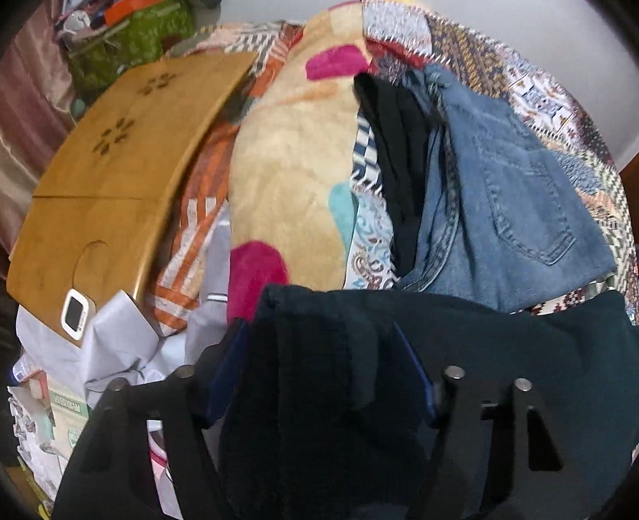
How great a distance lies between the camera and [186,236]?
0.237 meters

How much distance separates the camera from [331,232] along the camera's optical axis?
171mm

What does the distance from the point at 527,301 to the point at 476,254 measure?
64 mm

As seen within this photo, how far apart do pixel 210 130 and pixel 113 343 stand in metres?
0.261

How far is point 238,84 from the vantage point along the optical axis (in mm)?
295

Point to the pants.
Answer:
(504, 363)

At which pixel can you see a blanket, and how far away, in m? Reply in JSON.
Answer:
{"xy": [295, 178], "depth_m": 0.186}

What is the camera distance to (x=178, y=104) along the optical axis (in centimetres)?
26.0

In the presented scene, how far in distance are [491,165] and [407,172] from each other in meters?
0.088

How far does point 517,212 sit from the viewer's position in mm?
177

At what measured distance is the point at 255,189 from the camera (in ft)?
0.580

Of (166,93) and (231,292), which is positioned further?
(166,93)

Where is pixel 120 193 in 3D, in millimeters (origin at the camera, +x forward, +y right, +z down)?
(203, -216, -72)

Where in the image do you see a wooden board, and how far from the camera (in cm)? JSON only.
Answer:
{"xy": [114, 166], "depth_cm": 21.5}

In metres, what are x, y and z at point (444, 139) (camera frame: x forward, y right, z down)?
(0.192, 0.115, -0.111)

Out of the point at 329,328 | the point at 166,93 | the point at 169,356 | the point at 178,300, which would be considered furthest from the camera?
the point at 166,93

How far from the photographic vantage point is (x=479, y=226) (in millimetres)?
170

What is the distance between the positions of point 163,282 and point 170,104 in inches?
9.96

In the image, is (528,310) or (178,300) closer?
(528,310)

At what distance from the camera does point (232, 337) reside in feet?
0.300
